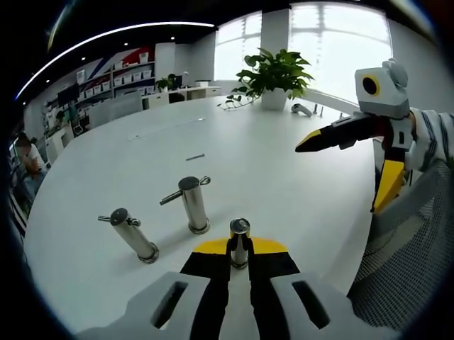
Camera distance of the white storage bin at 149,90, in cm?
381.6 centimetres from the camera.
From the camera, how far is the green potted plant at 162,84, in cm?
Roughly 250.9 centimetres.
